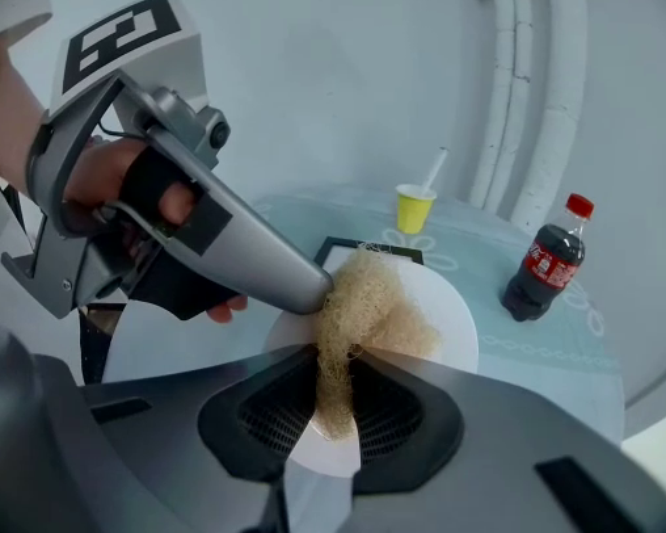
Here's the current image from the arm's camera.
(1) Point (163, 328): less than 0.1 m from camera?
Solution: No
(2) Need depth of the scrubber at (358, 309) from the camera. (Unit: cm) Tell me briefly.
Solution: The scrubber at (358, 309) sits 11.1 cm from the camera.
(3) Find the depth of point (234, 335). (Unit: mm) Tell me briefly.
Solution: Along the camera's viewing axis, point (234, 335) is 198 mm out.
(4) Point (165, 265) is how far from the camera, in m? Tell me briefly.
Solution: The z-distance from the camera to point (165, 265) is 0.084 m.
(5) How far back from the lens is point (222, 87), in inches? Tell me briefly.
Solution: Looking through the camera, point (222, 87) is about 17.5 in away.
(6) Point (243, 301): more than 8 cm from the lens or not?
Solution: Yes
